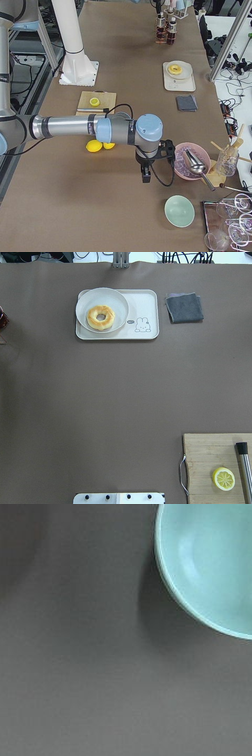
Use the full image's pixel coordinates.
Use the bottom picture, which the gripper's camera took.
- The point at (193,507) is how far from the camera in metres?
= 0.383
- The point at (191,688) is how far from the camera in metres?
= 0.389
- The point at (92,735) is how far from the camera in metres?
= 0.372
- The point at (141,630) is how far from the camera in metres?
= 0.386
